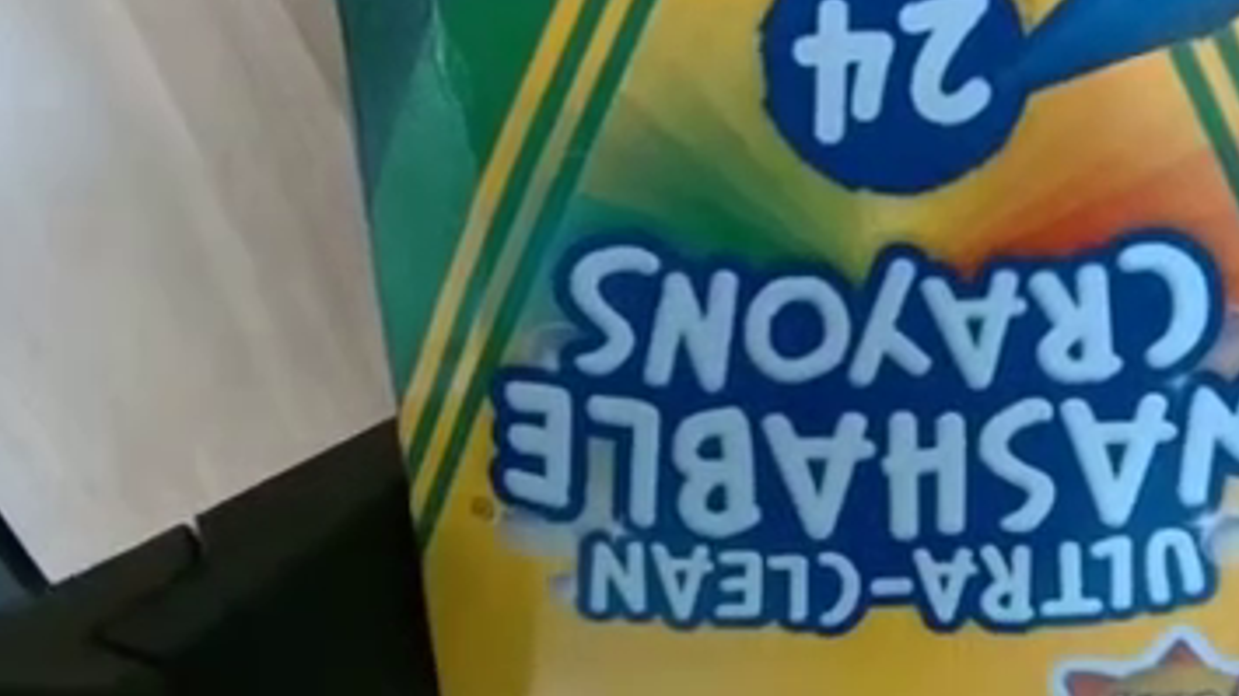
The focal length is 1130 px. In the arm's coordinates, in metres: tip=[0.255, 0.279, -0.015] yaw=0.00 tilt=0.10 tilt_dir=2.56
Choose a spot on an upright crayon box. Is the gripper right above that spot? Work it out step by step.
Upright crayon box: at (901, 337)
Going straight down, the gripper lands at: (899, 435)
Error right in the image ≈ 0.000 m
Error up in the image ≈ 0.026 m
Image right, in the arm's axes = (cos(yaw), sin(yaw)) = (cos(0.00), sin(0.00)) = (1.000, 0.000)
Image up, in the arm's axes = (-sin(yaw), cos(yaw)) = (0.000, 1.000)
Move = error right * image right + error up * image up = 0.000 * (1.000, 0.000) + 0.026 * (0.000, 1.000) = (0.000, 0.026) m
Target = tip + move = (0.255, 0.279) + (0.000, 0.026) = (0.255, 0.305) m
Length of the move = sqrt(0.000^2 + 0.026^2) = 0.026 m
Lined up (within 0.02 m)? 0.026 >= 0.02, so no
